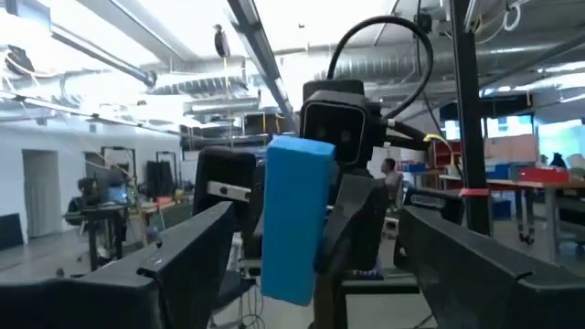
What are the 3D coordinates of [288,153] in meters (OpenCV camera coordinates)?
(-0.002, -0.005, 0.110)

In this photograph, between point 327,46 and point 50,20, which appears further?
point 327,46

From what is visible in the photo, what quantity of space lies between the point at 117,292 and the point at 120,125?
238.08 inches

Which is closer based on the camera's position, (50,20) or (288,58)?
(50,20)

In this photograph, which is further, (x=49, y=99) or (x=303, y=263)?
(x=49, y=99)

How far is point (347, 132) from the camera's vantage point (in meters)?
0.215

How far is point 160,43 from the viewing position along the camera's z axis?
394.7 cm

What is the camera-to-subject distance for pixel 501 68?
4036 mm

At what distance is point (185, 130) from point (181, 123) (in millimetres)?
131

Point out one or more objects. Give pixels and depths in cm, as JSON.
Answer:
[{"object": "block", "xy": [297, 219], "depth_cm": 11.9}]

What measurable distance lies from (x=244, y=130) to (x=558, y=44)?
4.580 metres

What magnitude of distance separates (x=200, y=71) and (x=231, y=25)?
2.634 meters

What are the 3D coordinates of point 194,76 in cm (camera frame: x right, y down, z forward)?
(-150.2, -135.7, 441.5)

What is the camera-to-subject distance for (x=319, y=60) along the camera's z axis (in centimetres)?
424.2

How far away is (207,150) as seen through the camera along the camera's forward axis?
0.217 meters

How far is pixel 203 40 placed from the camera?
13.002 feet

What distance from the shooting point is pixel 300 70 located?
426.3 cm

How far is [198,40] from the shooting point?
395.6cm
